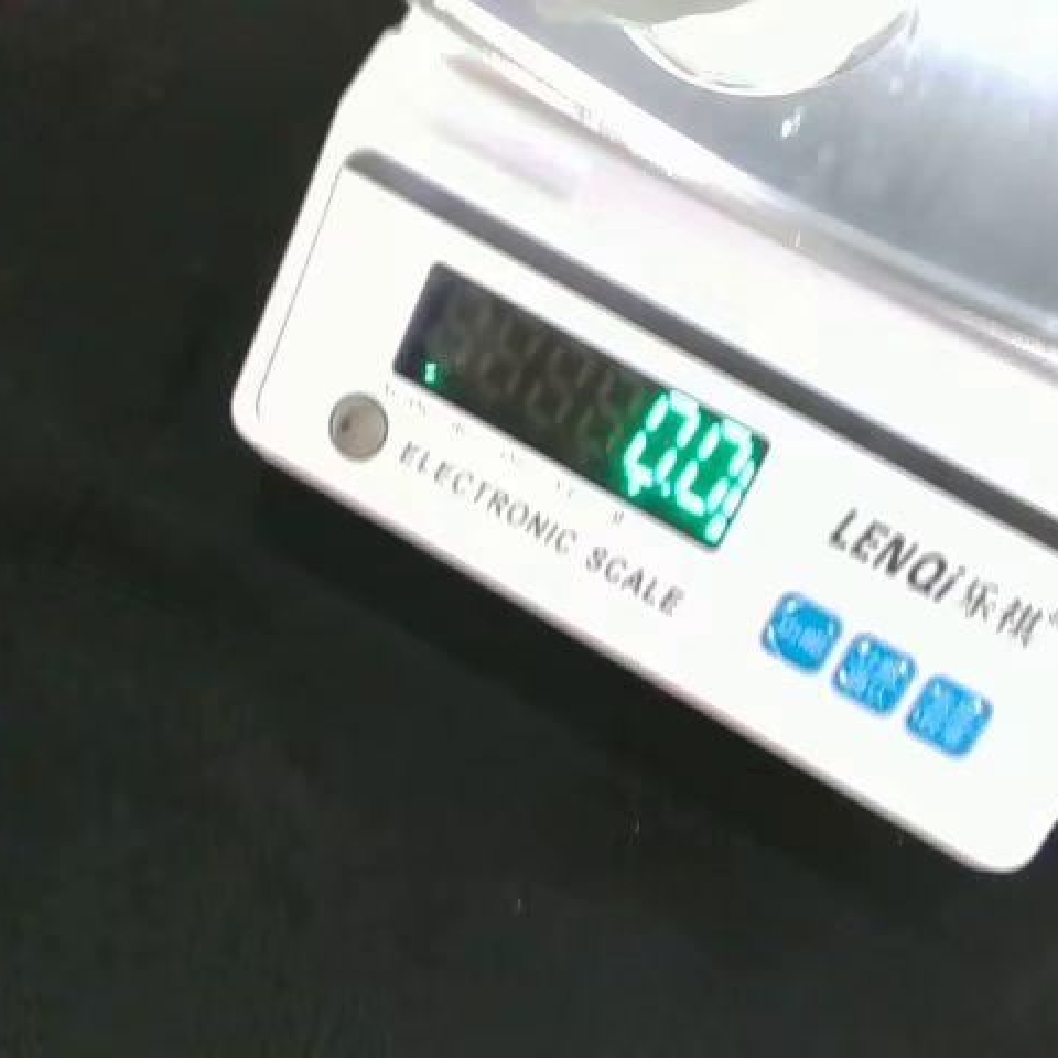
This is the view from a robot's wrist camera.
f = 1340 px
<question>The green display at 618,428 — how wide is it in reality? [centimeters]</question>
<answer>2.4cm.</answer>
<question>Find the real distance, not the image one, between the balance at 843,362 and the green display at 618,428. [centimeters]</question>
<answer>4.6cm.</answer>
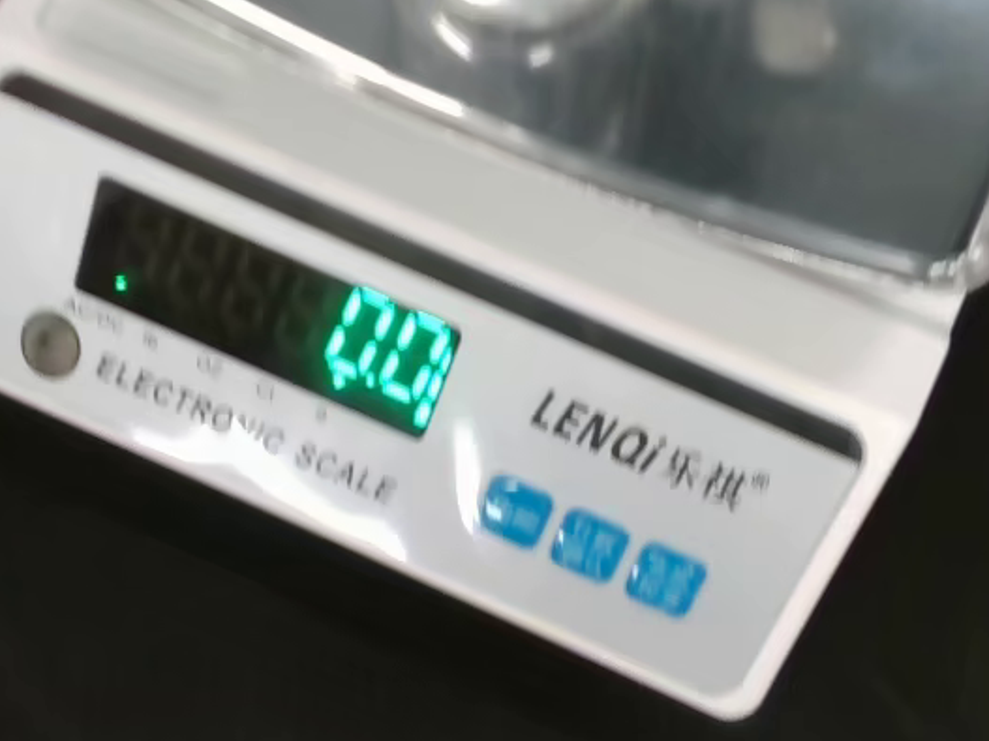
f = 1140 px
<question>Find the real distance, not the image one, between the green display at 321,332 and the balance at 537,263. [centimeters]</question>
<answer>4.5cm.</answer>
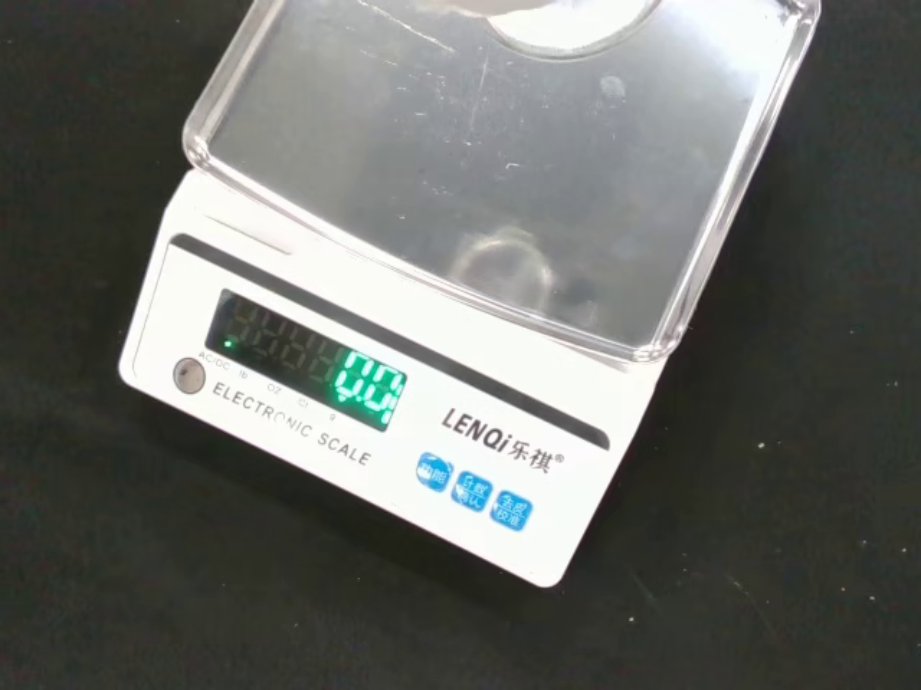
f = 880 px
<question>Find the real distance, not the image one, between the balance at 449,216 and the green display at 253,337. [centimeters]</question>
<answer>8.8cm.</answer>
